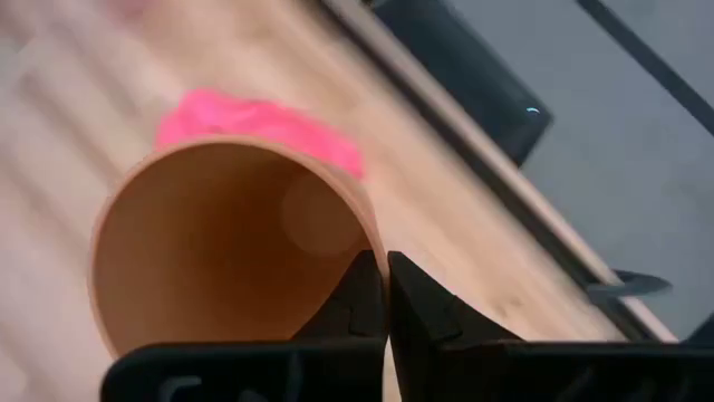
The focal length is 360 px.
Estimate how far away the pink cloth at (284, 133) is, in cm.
44.0
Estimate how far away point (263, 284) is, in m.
0.165
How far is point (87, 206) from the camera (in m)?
0.426
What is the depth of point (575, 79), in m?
1.263
